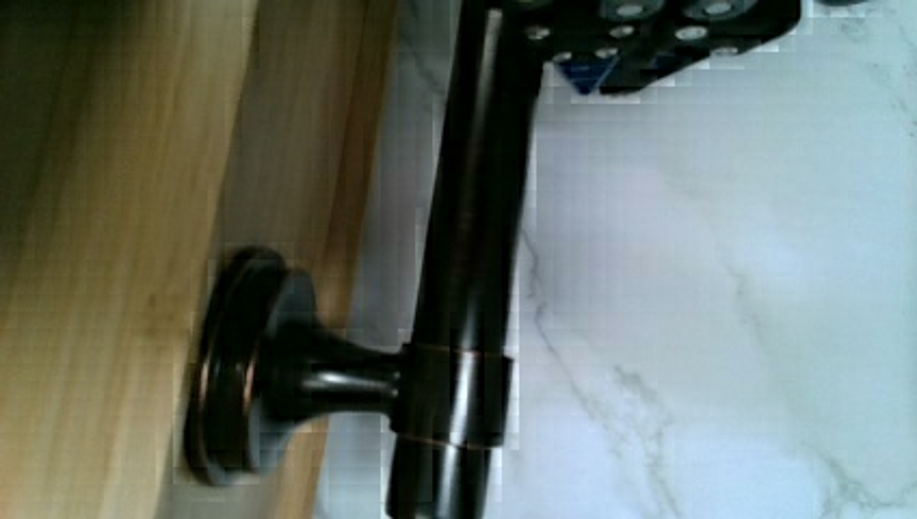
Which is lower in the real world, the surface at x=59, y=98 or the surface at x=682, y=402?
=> The surface at x=682, y=402 is lower.
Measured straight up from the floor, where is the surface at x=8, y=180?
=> Its height is 131 mm.
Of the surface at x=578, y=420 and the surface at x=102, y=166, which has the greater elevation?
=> The surface at x=102, y=166 is higher.
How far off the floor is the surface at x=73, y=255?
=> Its height is 131 mm.
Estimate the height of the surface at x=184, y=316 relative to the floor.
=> Its height is 130 mm.
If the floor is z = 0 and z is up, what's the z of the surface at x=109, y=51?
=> Its height is 131 mm.
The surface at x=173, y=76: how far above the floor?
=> Its height is 131 mm.
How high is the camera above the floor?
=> The camera is at 226 mm.
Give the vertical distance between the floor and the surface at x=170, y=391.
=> Its height is 130 mm.
